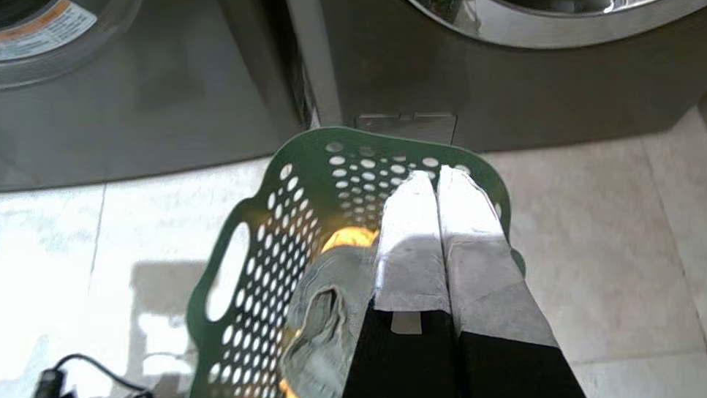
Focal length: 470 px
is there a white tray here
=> no
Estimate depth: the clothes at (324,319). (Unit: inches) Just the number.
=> 25.8
